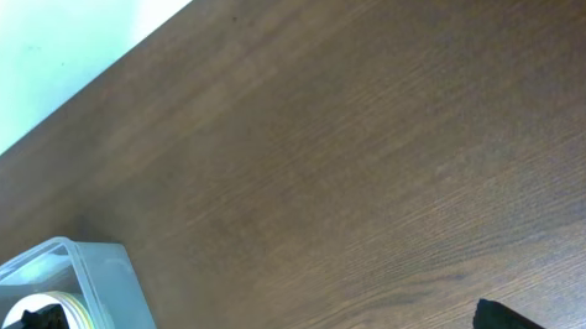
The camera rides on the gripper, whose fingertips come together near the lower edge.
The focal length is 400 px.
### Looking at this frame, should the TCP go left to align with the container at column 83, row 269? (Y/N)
Y

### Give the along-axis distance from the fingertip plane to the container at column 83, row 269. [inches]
9.9

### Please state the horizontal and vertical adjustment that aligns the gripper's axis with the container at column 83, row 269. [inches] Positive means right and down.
(-7.1, 6.9)

